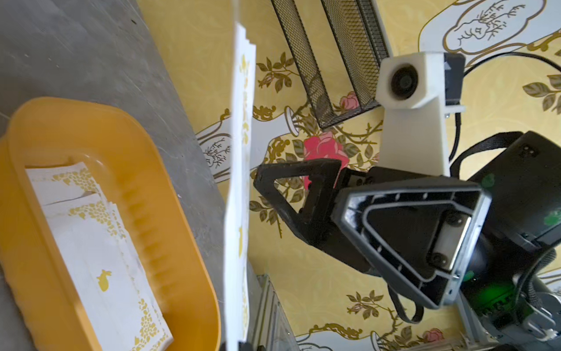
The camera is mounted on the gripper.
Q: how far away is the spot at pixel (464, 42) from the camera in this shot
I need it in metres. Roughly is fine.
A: 0.64
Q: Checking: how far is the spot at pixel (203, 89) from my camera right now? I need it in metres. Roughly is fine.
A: 0.66
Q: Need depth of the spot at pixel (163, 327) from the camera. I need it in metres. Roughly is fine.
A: 0.27
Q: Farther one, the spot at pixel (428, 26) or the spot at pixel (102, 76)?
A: spot at pixel (428, 26)
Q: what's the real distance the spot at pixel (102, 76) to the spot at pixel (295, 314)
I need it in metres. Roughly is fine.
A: 0.66
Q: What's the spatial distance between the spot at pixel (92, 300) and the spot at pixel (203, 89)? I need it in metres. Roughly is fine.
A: 0.53
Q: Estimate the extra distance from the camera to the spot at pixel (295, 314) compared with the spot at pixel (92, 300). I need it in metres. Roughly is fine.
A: 0.55
